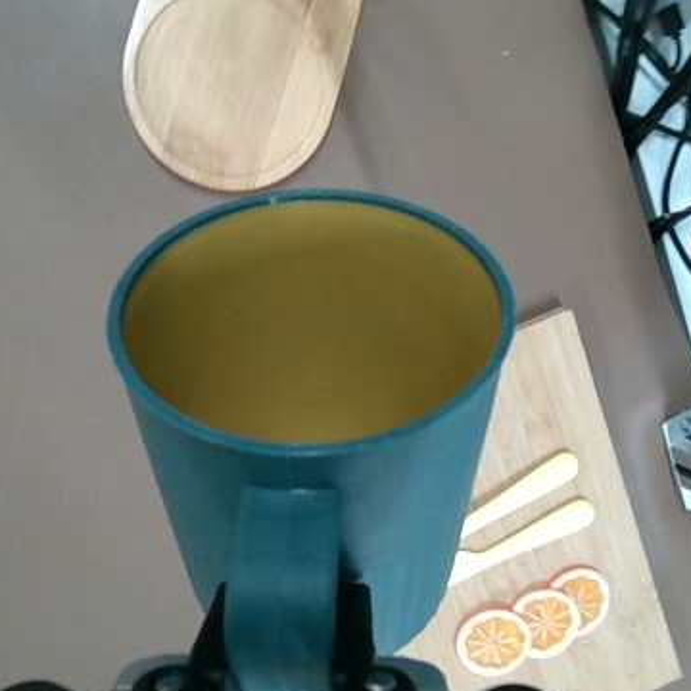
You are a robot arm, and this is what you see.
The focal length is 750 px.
(1) Give your best guess for how wide the cup is.
Solution: Around 7.2cm across.
(2) What's the z-distance of the cup from the camera?
Solution: Its depth is about 21.1cm.
(3) Find the distance between the handle at (286, 534) and the cup at (308, 338).
Solution: I'd say 8.8cm.
